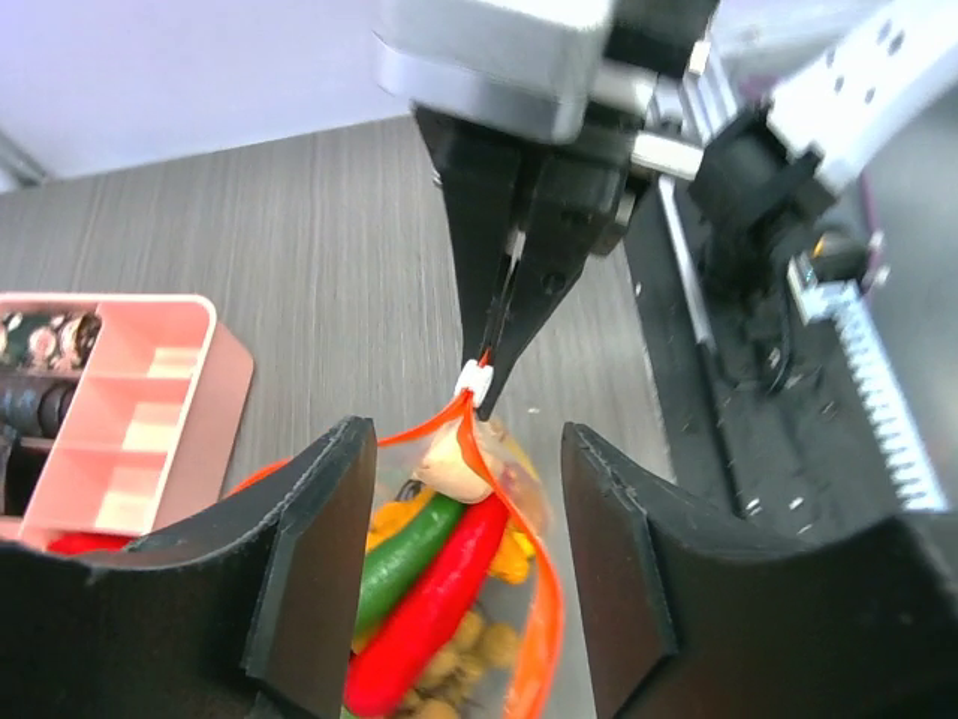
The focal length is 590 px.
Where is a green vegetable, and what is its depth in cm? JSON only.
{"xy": [394, 565], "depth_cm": 29.4}
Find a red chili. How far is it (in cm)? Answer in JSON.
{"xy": [424, 620], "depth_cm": 28.2}
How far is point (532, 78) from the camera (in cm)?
10.7
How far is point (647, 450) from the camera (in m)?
0.44
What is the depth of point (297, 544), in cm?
8.3
